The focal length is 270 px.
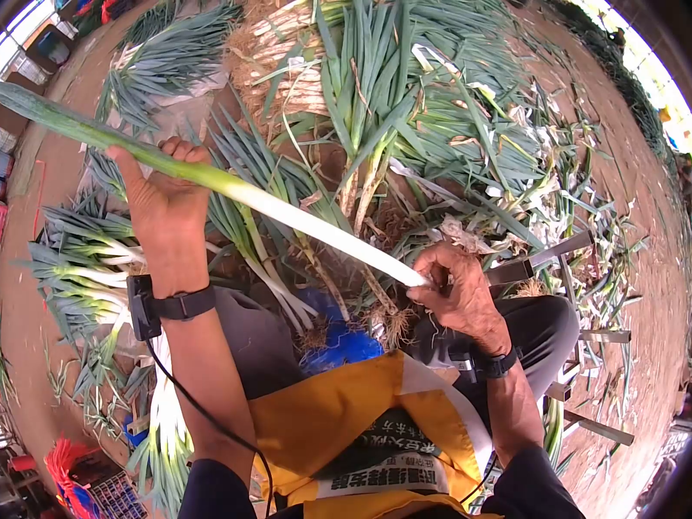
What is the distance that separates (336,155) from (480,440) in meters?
0.883

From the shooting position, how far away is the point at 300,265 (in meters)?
0.784

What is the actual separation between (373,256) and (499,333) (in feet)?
0.619

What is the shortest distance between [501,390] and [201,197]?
431 millimetres

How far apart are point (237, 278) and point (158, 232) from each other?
62.3 centimetres

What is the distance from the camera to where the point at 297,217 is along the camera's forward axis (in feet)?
0.909

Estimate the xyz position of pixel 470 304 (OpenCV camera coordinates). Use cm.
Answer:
(14.8, 5.2, 28.8)

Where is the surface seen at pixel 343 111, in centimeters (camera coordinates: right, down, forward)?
(0.1, -42.5, 68.4)

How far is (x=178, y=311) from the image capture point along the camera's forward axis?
210mm

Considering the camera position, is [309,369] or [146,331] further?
[309,369]

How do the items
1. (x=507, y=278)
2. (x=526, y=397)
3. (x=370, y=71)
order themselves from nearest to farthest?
(x=526, y=397) < (x=507, y=278) < (x=370, y=71)

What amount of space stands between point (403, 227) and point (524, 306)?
1.569ft

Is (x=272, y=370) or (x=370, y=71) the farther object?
(x=370, y=71)

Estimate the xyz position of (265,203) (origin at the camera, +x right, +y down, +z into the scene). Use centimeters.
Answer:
(-8.1, -5.8, 25.9)

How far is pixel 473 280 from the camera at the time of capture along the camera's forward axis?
288mm

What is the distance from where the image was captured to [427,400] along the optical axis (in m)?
0.373

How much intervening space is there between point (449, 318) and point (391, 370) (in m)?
0.208

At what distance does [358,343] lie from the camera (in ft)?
2.267

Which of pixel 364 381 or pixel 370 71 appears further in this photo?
pixel 370 71

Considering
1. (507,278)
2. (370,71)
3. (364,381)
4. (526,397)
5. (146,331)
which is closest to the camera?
(146,331)

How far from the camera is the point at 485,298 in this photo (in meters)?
0.293

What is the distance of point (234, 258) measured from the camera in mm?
768

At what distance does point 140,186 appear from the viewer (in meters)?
0.182
